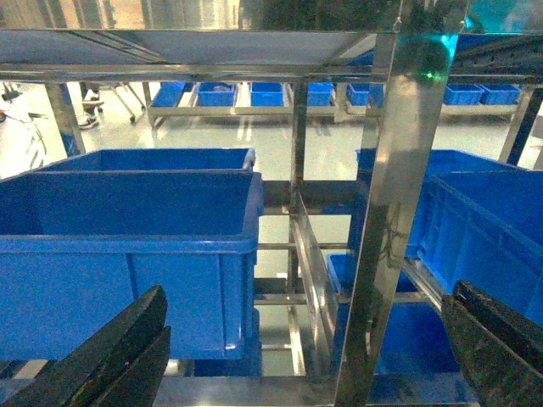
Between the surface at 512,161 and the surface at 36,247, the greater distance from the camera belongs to the surface at 512,161.
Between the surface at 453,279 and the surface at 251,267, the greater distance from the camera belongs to the surface at 453,279.
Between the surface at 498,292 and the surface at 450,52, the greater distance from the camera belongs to the surface at 498,292.
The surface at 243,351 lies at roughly 43.4 cm from the camera.
